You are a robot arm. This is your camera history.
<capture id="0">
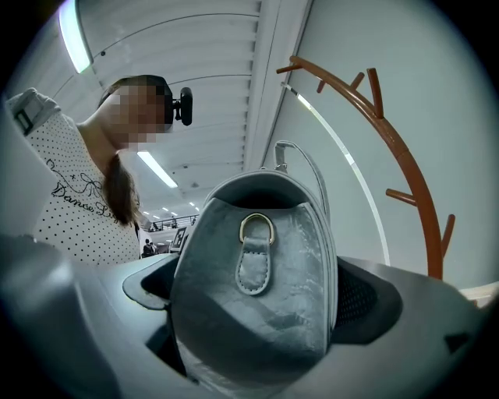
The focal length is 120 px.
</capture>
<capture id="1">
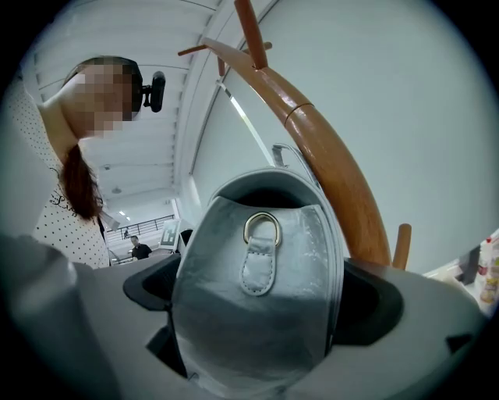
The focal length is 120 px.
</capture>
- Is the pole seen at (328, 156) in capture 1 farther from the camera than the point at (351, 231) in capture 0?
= no
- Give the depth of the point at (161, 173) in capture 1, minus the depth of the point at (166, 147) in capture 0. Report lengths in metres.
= 0.52
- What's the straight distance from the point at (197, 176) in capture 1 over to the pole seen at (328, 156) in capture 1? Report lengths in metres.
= 2.14
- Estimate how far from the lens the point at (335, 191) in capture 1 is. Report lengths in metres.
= 0.07
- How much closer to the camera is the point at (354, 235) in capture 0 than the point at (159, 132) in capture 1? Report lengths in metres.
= 0.74
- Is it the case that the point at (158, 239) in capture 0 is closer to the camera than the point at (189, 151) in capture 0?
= no
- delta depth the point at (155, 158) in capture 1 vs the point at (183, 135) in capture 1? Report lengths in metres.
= 0.28
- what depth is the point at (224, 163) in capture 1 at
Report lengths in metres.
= 1.15
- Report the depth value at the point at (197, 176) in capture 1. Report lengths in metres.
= 1.94
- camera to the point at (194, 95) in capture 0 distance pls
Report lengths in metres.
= 1.12
